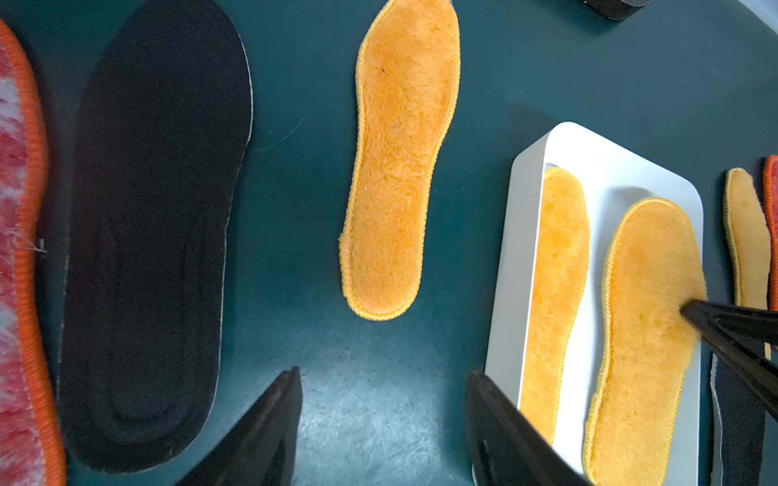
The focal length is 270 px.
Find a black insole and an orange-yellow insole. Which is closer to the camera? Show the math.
Black insole: pixel (163, 130), depth ≈ 14.7 cm
Orange-yellow insole: pixel (655, 277), depth ≈ 23.0 cm
Depths: 14.7 < 23.0
Closer to the camera: black insole
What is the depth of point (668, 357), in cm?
22.5
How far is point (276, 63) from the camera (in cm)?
17.4
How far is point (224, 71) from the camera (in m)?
0.160
